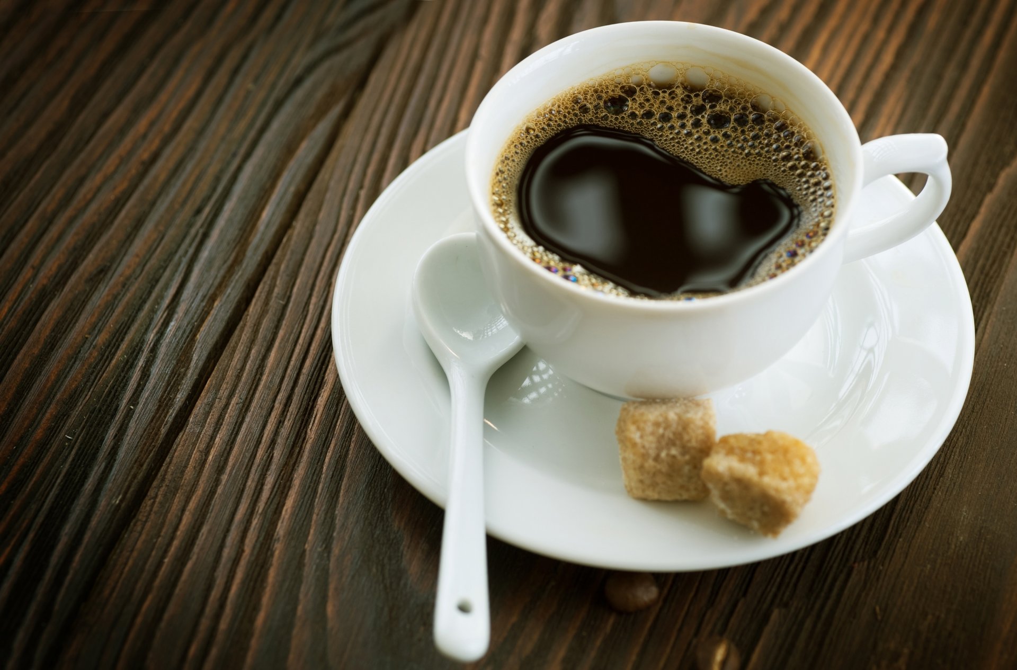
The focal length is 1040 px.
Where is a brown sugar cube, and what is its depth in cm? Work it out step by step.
Location: (761, 479)
Opposite edges: (703, 475), (814, 482)
Apparent span = sqrt((814 - 703)**2 + (482 - 475)**2) = 111 px
Physical span ~ 2.4 cm
Distance from the camera = focal length * physical span / apparent span = 1040 * 2.4 / 111 = 22.5 cm
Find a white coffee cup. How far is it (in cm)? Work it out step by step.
Location: (706, 322)
Opposite edges: (486, 269), (946, 168)
Apparent span = sqrt((946 - 486)**2 + (269 - 168)**2) = 471 px
Physical span ~ 10.4 cm
Distance from the camera = focal length * physical span / apparent span = 1040 * 10.4 / 471 = 23.0 cm
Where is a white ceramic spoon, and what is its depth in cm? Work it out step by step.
Location: (468, 373)
Opposite edges: (462, 233), (468, 660)
Apparent span = sqrt((468 - 462)**2 + (660 - 233)**2) = 427 px
Physical span ~ 10.1 cm
Distance from the camera = focal length * physical span / apparent span = 1040 * 10.1 / 427 = 24.6 cm
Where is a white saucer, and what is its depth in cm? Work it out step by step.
Location: (565, 428)
Opposite edges: (342, 377), (957, 408)
Apparent span = sqrt((957 - 342)**2 + (408 - 377)**2) = 616 px
Physical span ~ 14.6 cm
Distance from the camera = focal length * physical span / apparent span = 1040 * 14.6 / 616 = 24.6 cm
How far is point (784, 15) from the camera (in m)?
0.356
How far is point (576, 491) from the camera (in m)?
0.233
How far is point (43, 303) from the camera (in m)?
0.303
